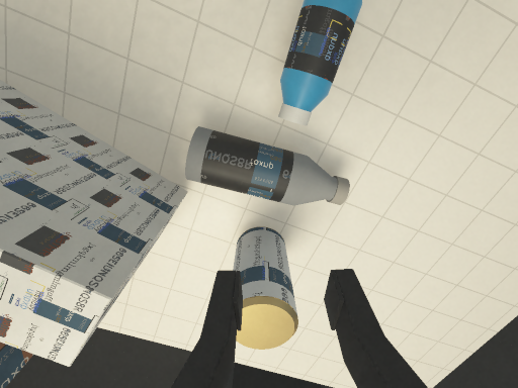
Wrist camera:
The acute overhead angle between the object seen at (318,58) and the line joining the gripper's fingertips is 73 degrees.
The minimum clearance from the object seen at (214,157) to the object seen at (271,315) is 0.051 metres.
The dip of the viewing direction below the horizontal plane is 67 degrees.
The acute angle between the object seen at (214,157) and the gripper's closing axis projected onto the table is 16 degrees.
